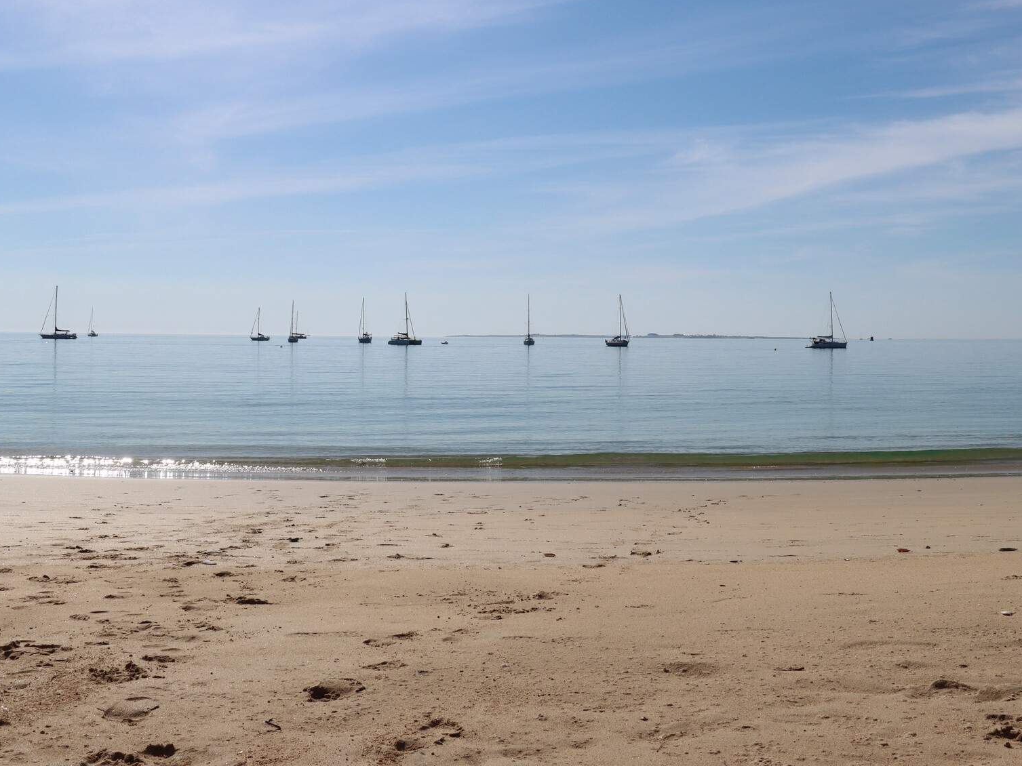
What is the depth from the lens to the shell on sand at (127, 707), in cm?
553.5
